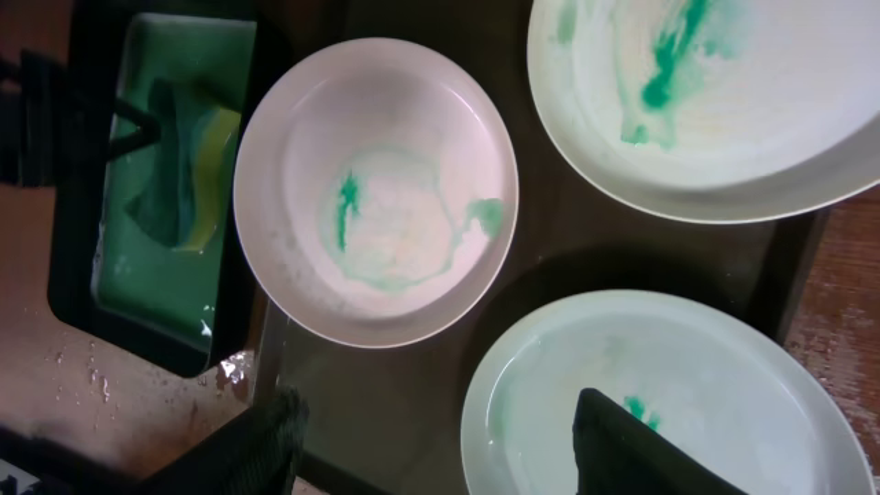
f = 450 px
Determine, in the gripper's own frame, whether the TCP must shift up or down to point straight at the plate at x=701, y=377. down
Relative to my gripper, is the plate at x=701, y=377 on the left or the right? right
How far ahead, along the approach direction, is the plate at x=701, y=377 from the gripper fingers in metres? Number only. 0.107
